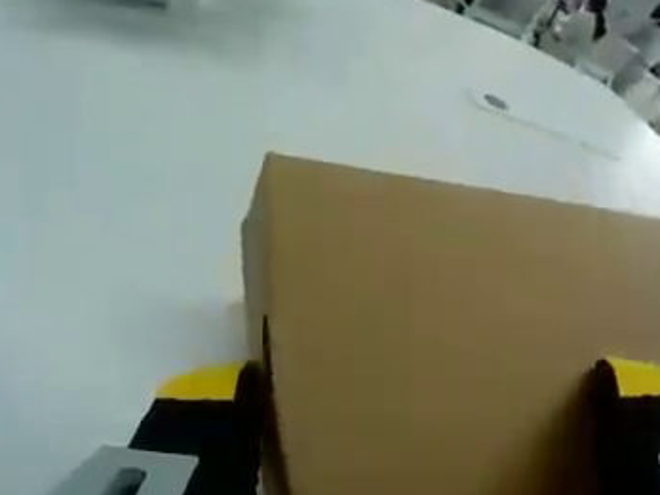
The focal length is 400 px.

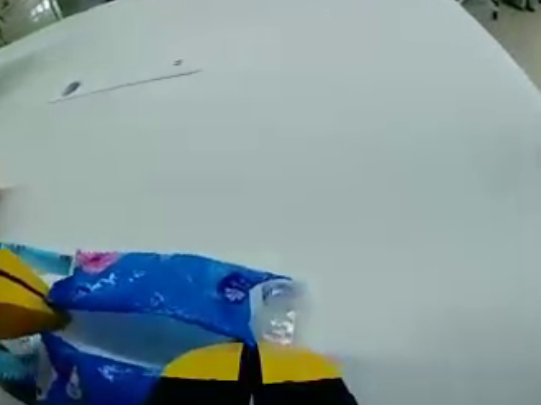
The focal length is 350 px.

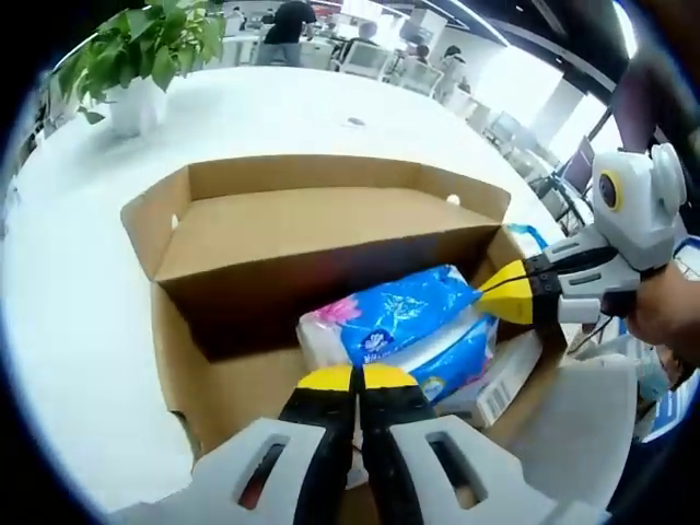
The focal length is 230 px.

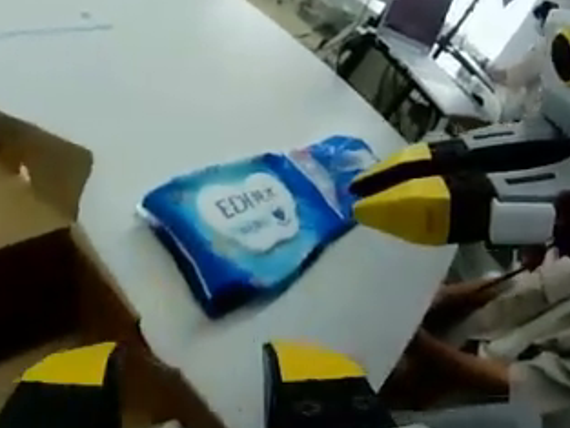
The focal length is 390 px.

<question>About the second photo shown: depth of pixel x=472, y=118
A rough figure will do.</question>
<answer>I'd say 30 centimetres.</answer>
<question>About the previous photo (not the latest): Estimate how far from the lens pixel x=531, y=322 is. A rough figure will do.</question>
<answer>Depth: 12 centimetres.</answer>
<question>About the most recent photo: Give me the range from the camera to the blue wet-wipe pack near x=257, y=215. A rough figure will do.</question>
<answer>It's about 33 centimetres away.</answer>
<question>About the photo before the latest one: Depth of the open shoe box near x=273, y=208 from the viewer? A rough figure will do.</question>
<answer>It's about 18 centimetres away.</answer>
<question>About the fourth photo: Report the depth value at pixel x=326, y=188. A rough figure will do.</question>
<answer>The depth is 41 centimetres.</answer>
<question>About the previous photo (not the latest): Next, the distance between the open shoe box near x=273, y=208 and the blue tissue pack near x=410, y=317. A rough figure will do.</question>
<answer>The distance is about 13 centimetres.</answer>
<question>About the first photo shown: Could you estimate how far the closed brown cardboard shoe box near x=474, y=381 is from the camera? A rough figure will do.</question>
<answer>Maybe 10 centimetres.</answer>
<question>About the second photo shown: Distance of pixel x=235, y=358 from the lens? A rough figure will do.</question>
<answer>The depth is 10 centimetres.</answer>
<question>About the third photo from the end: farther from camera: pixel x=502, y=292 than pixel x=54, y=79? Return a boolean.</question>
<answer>False</answer>
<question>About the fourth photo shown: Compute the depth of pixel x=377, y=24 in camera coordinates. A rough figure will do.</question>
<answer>Approximately 78 centimetres.</answer>
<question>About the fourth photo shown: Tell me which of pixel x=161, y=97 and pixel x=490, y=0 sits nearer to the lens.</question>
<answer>Pixel x=161, y=97, I think.</answer>
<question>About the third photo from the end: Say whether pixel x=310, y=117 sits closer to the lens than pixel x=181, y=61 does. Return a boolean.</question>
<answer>True</answer>
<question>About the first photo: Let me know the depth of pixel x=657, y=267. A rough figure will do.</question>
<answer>About 15 centimetres.</answer>
